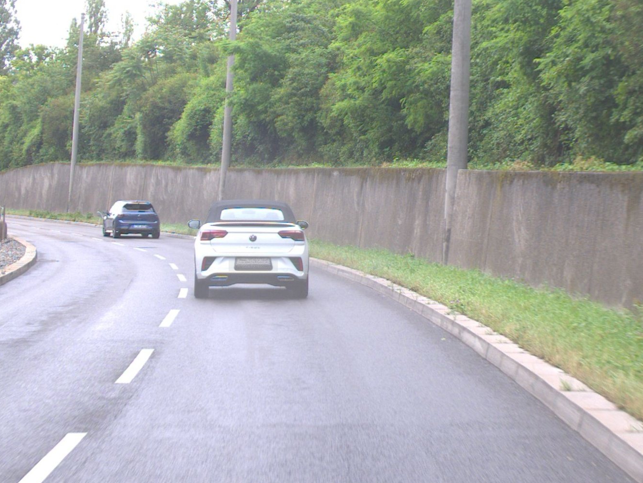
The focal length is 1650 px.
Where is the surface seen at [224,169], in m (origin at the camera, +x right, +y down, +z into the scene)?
(-3.97, -2.89, 67.36)

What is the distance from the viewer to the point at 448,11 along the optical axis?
40.3 metres

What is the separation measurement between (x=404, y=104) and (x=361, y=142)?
7.03 metres

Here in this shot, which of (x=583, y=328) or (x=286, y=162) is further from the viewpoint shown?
(x=286, y=162)

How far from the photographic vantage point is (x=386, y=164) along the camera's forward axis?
44.2 metres

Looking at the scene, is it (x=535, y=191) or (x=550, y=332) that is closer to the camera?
(x=550, y=332)

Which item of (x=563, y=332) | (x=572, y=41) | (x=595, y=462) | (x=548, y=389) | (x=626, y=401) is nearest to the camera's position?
(x=595, y=462)

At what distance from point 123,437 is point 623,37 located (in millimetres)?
13717

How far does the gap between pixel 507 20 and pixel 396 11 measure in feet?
48.1

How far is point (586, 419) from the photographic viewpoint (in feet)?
35.4

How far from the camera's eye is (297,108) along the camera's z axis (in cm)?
5713

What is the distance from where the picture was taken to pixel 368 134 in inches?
1979

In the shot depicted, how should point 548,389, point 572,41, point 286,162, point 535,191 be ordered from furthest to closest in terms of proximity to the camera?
point 286,162
point 572,41
point 535,191
point 548,389

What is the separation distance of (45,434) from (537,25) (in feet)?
59.7

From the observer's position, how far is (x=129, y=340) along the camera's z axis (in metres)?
17.7

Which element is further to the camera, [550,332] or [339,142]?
[339,142]

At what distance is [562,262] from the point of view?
20943mm

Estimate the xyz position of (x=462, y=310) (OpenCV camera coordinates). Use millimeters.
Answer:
(1705, 827, 20013)

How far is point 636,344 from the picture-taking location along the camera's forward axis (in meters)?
13.4

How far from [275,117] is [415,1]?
20.7 m

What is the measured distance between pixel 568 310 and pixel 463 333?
1.93m

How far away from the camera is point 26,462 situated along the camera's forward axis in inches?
375

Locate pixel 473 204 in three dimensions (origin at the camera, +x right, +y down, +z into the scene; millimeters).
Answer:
(2686, -647, 29195)
